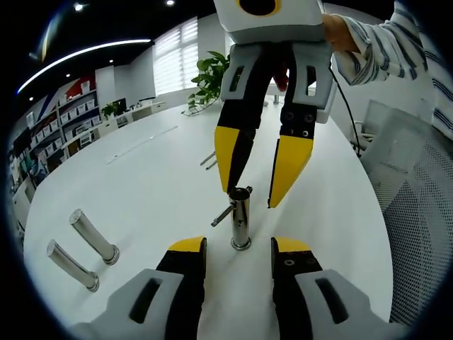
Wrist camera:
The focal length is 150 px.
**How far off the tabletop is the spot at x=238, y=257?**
0.0 inches

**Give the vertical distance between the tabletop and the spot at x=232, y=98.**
4.6 inches

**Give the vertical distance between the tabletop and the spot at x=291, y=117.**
4.3 inches

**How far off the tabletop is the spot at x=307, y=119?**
4.3 inches

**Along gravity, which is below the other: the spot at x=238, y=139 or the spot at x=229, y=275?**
the spot at x=229, y=275

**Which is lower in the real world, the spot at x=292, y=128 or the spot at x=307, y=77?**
the spot at x=292, y=128

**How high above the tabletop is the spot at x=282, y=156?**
3.4 inches

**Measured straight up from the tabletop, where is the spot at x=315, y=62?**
5.9 inches

